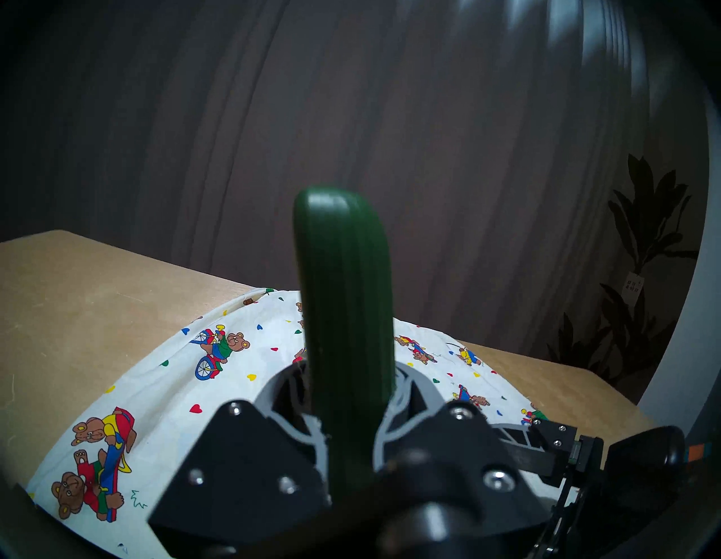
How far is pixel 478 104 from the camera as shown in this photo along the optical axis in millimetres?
998

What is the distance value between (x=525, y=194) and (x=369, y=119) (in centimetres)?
71.1

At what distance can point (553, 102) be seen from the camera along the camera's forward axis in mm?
1001

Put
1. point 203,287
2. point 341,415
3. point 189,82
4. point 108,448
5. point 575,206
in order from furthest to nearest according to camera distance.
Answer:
point 575,206 → point 189,82 → point 203,287 → point 108,448 → point 341,415

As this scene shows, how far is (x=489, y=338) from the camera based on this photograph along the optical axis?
1.226m

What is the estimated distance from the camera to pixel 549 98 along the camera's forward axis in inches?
39.29

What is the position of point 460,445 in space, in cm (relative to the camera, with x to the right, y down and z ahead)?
(2.7, 4.2, 6.5)

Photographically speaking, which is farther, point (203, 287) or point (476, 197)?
point (476, 197)

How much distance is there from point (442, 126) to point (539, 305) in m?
0.895

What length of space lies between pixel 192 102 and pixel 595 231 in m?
1.813

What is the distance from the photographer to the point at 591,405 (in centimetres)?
39.2

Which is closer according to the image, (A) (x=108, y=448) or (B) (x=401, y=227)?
(A) (x=108, y=448)

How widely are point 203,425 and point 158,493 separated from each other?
0.061 meters

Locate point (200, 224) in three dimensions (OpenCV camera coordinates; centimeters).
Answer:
(-60.2, -20.7, 101.3)

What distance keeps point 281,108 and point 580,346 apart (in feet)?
5.119

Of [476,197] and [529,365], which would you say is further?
[476,197]

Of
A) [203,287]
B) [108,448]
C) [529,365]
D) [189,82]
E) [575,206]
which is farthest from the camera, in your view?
[575,206]

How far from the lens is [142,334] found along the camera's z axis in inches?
9.92

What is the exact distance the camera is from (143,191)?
95.8 centimetres

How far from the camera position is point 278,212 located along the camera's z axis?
103.6 cm

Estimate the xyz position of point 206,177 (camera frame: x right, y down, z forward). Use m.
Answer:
(-0.562, -0.377, 0.974)

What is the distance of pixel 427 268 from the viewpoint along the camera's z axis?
1.139 metres

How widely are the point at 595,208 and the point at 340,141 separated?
3.934 ft
